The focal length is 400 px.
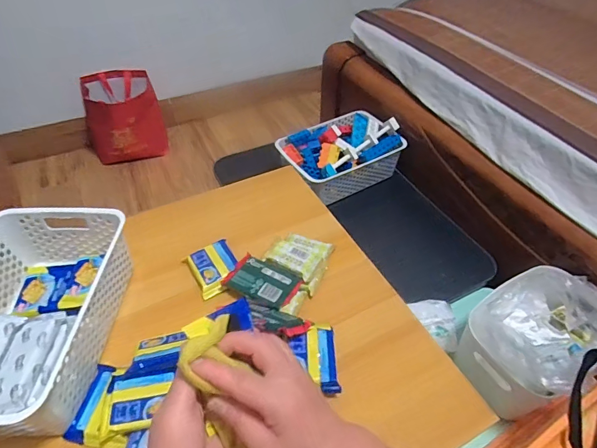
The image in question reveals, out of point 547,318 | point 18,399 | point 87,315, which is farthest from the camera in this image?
point 547,318

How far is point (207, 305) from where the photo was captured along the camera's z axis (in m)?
0.62

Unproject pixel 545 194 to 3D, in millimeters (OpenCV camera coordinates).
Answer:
(511, -60, 818)

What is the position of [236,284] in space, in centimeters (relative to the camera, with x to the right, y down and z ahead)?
(-9.7, 9.5, 61.7)

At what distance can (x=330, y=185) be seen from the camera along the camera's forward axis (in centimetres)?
99.9

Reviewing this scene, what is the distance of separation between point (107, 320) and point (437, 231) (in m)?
0.77

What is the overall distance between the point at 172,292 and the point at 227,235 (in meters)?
0.19

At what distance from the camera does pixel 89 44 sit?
5.406ft

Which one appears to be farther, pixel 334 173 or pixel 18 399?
pixel 334 173

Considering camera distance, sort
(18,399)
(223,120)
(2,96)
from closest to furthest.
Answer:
(18,399)
(2,96)
(223,120)

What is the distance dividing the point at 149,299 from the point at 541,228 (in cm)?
75.9

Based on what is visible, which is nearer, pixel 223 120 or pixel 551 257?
pixel 551 257

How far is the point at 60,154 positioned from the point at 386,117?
1.44 metres

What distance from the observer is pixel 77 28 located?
1604 millimetres

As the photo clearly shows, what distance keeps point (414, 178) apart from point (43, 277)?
0.89 meters

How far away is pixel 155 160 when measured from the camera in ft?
5.83

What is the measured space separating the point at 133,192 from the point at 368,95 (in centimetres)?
97.8

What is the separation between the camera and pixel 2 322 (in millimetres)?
501

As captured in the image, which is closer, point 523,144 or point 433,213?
point 523,144

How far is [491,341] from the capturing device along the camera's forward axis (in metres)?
0.63

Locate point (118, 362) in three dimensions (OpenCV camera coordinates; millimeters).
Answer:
(-251, 193, 550)

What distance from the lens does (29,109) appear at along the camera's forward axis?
62.58 inches

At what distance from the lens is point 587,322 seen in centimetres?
72.9
